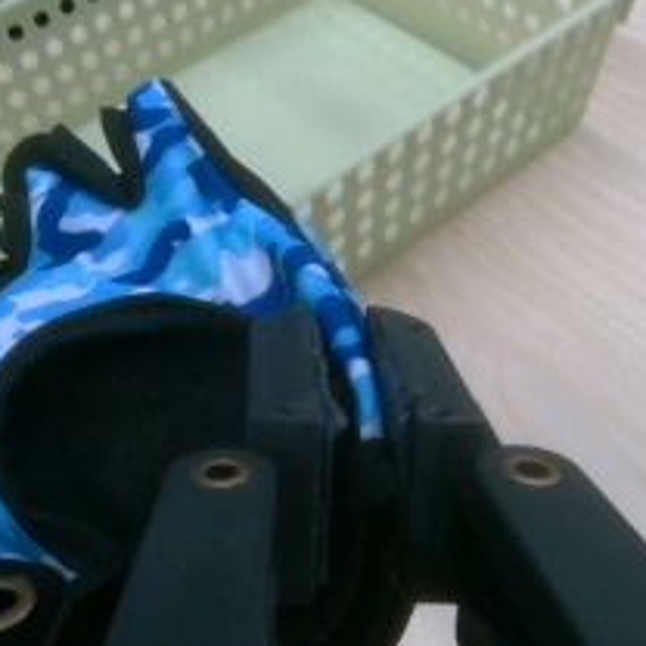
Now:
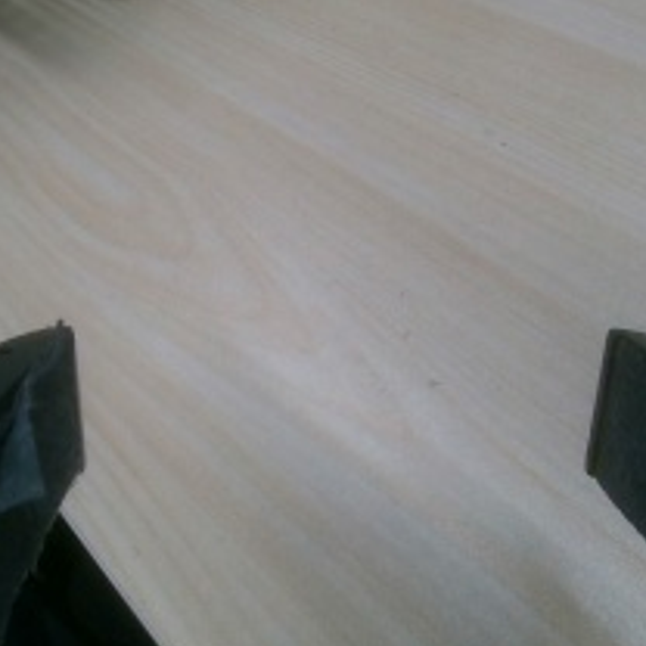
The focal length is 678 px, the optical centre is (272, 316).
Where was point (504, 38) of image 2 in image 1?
hidden
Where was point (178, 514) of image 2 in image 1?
out of view
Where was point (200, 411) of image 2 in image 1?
out of view
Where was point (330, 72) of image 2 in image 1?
hidden
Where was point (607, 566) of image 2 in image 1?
out of view
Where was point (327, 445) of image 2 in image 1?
out of view
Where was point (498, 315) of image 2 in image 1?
out of view
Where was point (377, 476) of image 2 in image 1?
out of view
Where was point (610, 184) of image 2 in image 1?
out of view
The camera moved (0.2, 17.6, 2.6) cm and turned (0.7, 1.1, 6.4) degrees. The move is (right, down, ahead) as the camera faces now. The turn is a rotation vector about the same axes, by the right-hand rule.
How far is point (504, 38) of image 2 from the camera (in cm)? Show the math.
In image 1: hidden, so can't triangulate
Depth by eye ≈ 20.5 cm
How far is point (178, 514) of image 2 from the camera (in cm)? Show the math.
In image 1: out of view, so can't triangulate
Depth by eye ≈ 14.2 cm
